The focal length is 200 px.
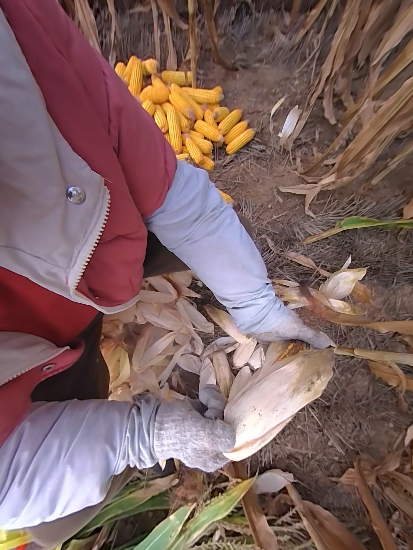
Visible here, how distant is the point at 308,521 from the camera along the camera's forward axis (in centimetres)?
54.3

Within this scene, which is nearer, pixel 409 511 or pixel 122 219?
pixel 122 219

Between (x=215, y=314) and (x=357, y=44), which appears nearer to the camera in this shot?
(x=215, y=314)

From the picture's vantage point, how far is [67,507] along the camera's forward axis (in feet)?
0.77

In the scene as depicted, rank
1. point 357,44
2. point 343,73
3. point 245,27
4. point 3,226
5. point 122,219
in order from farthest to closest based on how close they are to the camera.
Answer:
point 245,27 > point 343,73 > point 357,44 > point 122,219 > point 3,226

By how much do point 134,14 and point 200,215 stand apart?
1901mm

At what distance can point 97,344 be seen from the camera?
0.48 m

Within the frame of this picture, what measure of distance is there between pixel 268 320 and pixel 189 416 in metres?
0.19

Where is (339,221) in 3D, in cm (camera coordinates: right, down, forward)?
(58.9, -23.5, 86.7)

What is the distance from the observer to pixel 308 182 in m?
0.93

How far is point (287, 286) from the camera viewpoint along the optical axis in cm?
78.1

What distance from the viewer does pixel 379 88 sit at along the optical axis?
25.53 inches

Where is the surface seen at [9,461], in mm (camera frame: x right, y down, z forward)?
(-227, 215, 226)

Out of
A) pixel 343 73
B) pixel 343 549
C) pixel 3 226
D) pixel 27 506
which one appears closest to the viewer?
pixel 3 226

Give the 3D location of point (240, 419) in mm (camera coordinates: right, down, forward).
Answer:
(42, 177, 241)

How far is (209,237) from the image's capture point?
31.8cm

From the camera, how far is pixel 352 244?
88.5 cm

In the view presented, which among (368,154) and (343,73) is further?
(343,73)

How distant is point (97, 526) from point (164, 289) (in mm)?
703

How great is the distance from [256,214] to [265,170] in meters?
0.22

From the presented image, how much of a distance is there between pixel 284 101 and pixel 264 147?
0.29m

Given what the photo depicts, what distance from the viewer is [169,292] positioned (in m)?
0.69

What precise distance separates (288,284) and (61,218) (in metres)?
0.74
